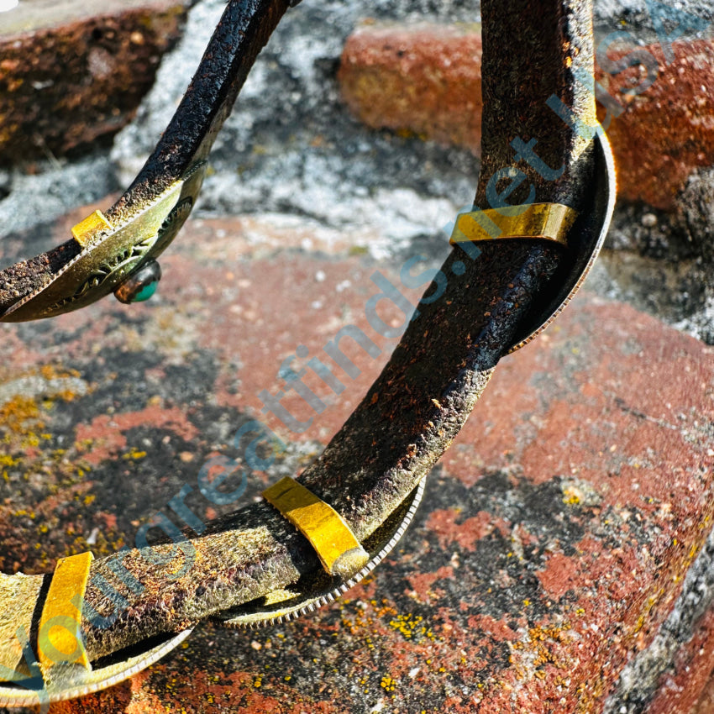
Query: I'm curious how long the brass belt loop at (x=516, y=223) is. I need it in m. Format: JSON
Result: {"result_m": 0.019}
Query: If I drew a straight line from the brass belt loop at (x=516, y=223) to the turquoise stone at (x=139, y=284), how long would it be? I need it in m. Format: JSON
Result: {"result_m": 0.061}
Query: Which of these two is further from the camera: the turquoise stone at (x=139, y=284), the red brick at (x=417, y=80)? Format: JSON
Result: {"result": "red brick"}
